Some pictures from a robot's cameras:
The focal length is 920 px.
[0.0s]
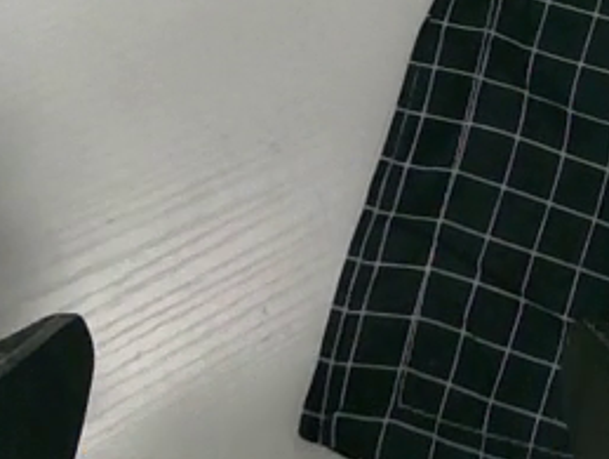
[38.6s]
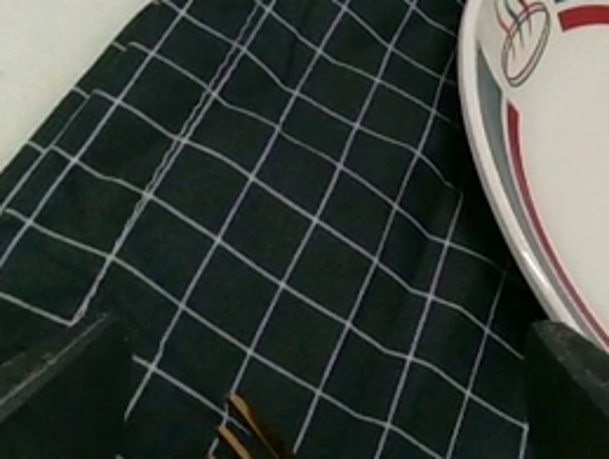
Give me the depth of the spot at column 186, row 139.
19.7 centimetres.

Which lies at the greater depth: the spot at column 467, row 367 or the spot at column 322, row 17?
The spot at column 322, row 17.

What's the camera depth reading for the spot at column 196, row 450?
16.4 centimetres.

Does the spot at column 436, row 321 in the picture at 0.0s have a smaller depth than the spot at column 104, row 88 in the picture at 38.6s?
No.

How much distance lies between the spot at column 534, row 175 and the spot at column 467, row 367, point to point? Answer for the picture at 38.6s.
6.8 centimetres.

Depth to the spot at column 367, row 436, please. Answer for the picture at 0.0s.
28.5 centimetres.

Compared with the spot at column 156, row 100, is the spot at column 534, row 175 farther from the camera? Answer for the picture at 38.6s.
Yes.

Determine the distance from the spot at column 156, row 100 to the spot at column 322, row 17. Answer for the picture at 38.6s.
6.0 centimetres.

